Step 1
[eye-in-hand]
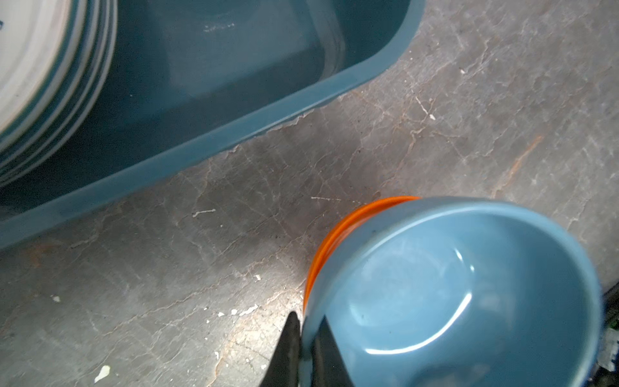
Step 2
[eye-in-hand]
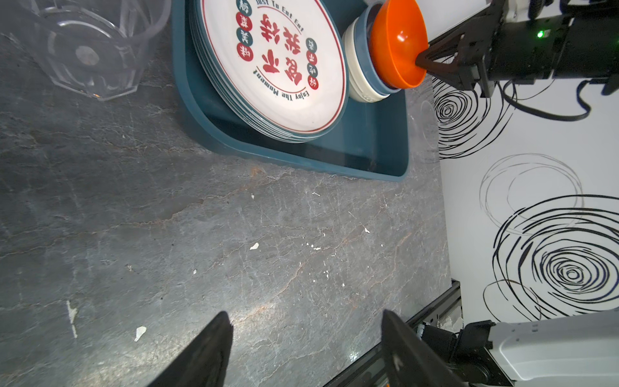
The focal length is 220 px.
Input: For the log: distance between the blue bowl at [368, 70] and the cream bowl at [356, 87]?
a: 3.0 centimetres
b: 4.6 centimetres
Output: a
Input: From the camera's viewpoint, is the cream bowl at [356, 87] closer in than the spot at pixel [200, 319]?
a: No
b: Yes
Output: a
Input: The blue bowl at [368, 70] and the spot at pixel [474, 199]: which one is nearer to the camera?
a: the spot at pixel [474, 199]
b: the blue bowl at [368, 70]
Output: b
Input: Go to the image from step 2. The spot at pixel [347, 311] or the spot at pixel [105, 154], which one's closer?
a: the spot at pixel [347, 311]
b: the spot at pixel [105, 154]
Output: b
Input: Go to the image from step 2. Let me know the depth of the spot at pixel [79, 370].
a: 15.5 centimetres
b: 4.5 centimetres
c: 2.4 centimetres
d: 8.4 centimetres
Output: a
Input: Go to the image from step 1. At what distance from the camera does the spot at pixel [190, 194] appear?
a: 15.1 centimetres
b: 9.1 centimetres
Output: a
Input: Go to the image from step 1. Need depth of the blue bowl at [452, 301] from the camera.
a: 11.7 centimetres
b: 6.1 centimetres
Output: a
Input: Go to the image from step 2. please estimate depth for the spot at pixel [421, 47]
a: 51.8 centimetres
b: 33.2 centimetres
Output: b
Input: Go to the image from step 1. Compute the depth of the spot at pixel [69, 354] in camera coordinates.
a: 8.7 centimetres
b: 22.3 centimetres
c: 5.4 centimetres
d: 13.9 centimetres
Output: d
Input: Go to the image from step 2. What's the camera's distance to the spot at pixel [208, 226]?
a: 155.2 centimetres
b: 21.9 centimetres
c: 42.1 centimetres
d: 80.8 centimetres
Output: b
